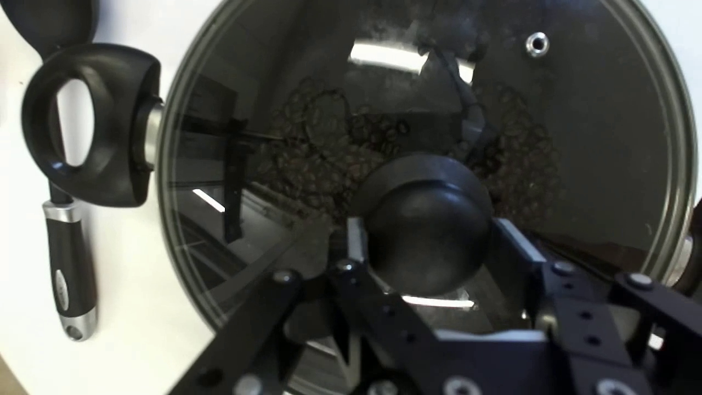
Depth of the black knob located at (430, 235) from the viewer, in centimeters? Around 15.4 cm.
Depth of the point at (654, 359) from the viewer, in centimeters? Around 11.6 cm.
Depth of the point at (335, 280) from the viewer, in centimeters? Around 12.0 cm.
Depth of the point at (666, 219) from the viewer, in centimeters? Around 19.5 cm.
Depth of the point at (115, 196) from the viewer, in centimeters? Around 21.4 cm.
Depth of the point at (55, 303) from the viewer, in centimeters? Around 33.3 cm.
